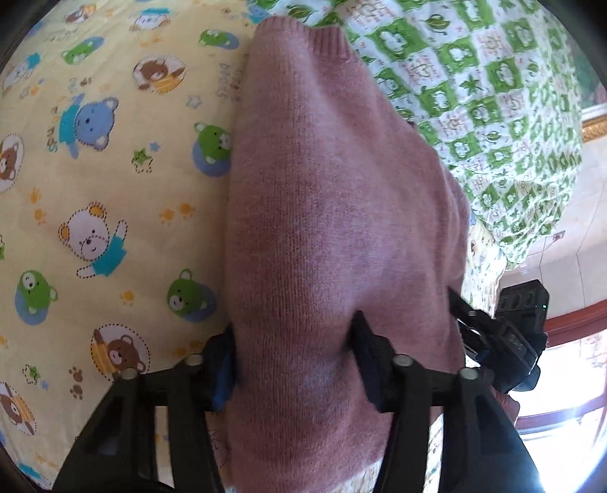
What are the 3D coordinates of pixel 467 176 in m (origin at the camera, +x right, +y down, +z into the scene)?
(0.244, -0.113, 0.261)

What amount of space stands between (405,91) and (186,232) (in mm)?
234

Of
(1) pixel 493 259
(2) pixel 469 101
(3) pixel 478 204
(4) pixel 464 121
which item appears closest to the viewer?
(2) pixel 469 101

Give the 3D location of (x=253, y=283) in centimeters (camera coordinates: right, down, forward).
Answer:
(-1.7, 1.0, 8.5)

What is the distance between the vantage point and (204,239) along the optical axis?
0.103 meters

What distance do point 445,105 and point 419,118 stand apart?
3.6 cm

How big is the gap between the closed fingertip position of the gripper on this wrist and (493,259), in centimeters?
54.1

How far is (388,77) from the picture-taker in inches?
6.52

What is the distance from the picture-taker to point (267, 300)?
85mm

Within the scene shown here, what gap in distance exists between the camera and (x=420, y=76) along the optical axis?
0.499 feet

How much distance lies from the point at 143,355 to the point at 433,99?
0.307 metres

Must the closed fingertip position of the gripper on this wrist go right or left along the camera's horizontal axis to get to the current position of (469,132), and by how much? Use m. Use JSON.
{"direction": "right", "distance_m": 0.198}

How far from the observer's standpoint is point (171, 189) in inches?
3.65

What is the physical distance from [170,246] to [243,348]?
2.17 inches

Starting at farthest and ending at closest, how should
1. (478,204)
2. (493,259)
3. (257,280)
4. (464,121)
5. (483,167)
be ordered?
1. (493,259)
2. (478,204)
3. (483,167)
4. (464,121)
5. (257,280)

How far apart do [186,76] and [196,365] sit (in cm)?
14.0

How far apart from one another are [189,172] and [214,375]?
0.088m

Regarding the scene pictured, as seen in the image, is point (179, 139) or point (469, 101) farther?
point (469, 101)

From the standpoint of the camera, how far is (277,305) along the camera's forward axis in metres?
0.084

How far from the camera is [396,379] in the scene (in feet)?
0.222

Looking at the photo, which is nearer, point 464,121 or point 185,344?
point 185,344

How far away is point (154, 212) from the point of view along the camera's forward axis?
8.9 centimetres

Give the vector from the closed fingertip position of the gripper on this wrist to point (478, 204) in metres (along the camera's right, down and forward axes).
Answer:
(0.301, -0.118, 0.169)

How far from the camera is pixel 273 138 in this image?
91mm

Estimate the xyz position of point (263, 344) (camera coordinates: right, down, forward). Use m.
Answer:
(-0.014, 0.035, 0.085)

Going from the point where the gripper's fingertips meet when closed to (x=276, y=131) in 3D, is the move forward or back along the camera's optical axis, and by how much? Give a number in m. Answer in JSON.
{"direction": "back", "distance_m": 0.039}

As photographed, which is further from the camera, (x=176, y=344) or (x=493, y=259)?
(x=493, y=259)
